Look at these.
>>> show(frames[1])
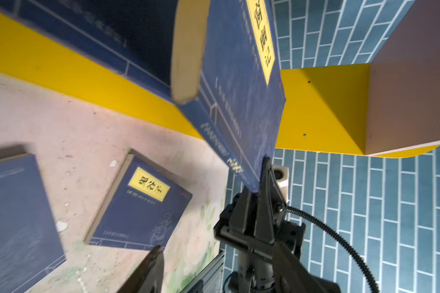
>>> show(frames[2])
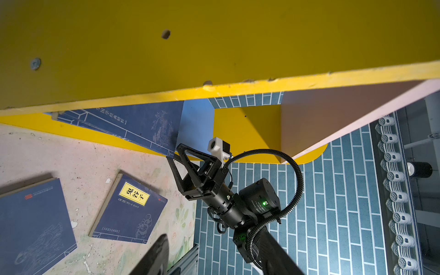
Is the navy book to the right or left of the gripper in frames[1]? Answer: left
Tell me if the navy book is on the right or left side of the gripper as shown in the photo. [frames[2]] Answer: left
